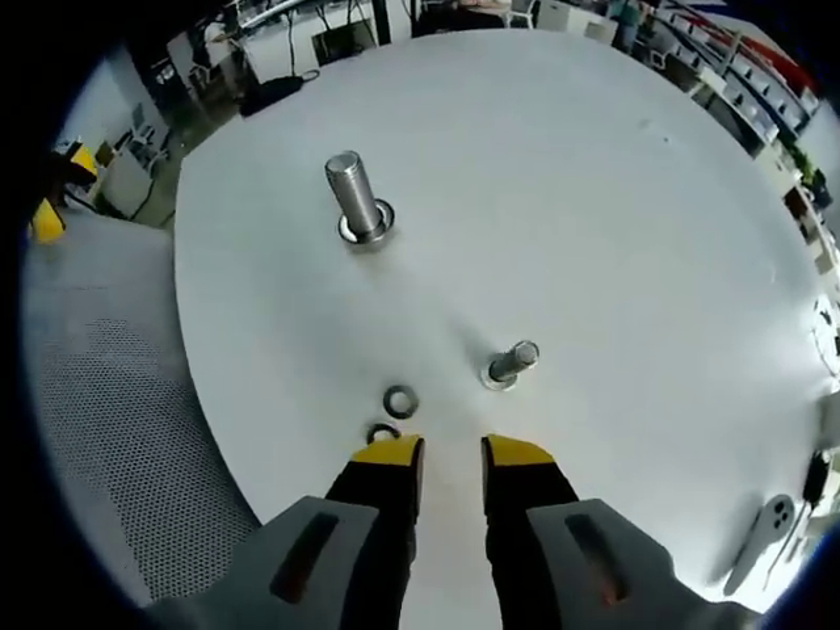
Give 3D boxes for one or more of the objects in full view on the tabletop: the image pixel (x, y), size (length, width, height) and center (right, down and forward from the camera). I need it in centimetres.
silver metal bolt: [366, 218]; [3.4, 2.1, 6.7]; [-3.4, -5.9, 14.7] cm

